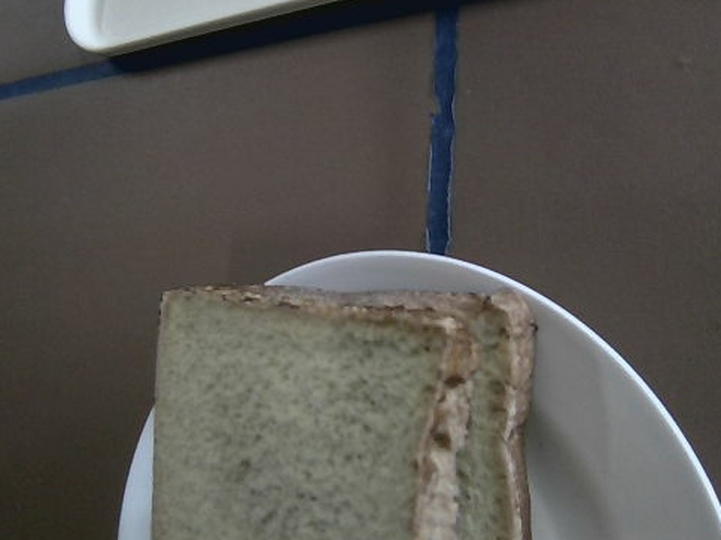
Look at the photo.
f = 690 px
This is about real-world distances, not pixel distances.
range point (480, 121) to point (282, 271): 9.8 cm
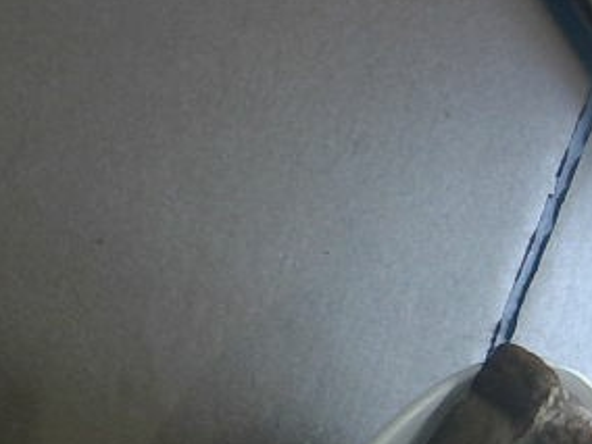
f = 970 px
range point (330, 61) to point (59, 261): 8.8 cm
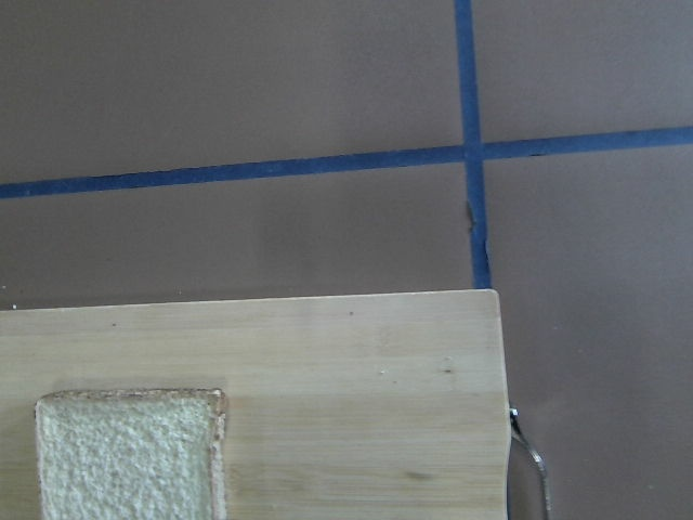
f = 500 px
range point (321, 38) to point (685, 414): 30.1 cm
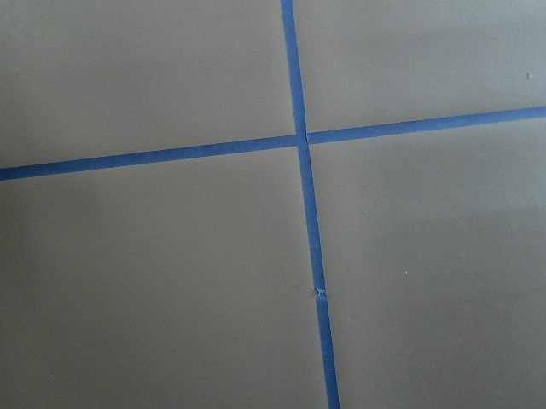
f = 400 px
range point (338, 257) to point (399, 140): 11.7 cm
